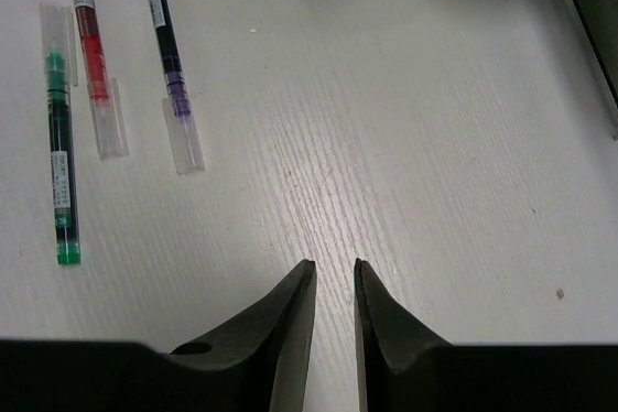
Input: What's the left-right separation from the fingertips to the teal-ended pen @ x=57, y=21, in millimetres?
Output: Best guess: 158 mm left.
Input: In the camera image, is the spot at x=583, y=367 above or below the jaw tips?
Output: The spot at x=583, y=367 appears below the jaw tips in the camera image.
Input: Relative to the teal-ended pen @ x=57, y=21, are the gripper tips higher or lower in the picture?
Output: In the picture, the gripper tips appear lower than the teal-ended pen @ x=57, y=21.
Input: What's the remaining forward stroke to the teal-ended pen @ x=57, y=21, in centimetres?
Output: It's 15.3 cm.
